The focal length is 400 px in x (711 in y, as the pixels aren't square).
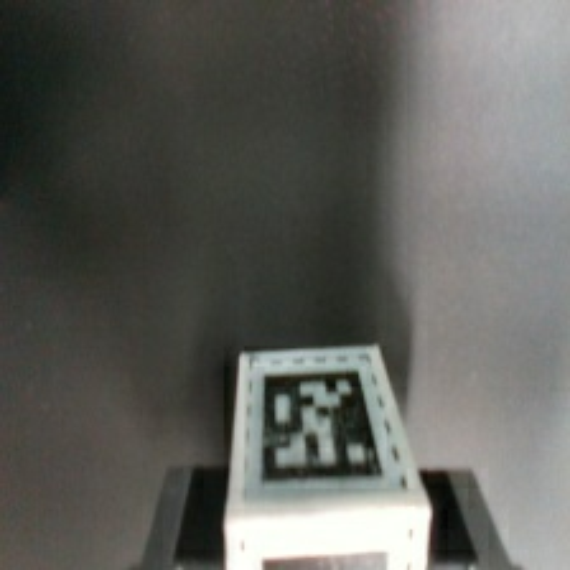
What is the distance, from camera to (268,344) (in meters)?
0.09

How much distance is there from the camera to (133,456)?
0.09 metres

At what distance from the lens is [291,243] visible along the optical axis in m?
0.08

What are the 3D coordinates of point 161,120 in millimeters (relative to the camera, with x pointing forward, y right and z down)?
(77, -24, -17)

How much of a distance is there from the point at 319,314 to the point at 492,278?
1.49 inches

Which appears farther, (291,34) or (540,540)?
(540,540)

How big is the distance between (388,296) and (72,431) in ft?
0.23

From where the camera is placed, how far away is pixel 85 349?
0.280ft

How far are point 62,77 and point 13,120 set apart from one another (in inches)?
0.42

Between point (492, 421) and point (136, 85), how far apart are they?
88mm

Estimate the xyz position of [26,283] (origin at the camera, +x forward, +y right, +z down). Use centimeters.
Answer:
(8.2, -5.3, 0.0)

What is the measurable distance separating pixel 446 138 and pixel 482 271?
0.063 ft

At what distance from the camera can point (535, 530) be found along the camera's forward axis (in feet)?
0.34

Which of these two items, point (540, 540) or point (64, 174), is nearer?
point (64, 174)

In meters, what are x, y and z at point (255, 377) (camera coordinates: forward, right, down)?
(0.078, -0.006, 0.011)

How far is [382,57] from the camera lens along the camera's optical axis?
0.08 m

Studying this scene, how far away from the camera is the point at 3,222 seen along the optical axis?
0.260ft

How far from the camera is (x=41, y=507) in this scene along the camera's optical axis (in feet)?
0.30

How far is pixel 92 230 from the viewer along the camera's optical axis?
80 millimetres

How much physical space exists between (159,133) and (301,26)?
0.097ft
